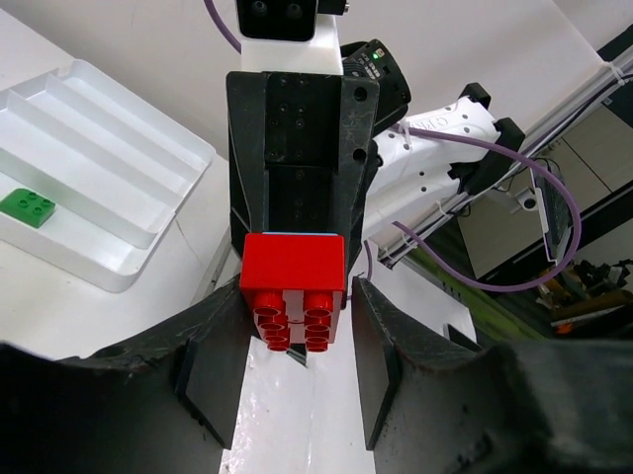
Query: Depth-wise, which is further back, pixel (31, 109) or pixel (483, 449)?
Result: pixel (31, 109)
Query: Depth-wise, which is further back, pixel (242, 118) or pixel (73, 123)?
Result: pixel (73, 123)
Query: Depth-wise, which is further back, pixel (73, 19) or pixel (61, 268)?
Result: pixel (73, 19)
Query: Pixel (131, 138) — depth? Roughly is fine.
Result: about 63cm
Query: I need the actual distance from pixel (31, 109) to pixel (61, 268), not the on-screen one. Roughly is fine.
Result: about 25cm
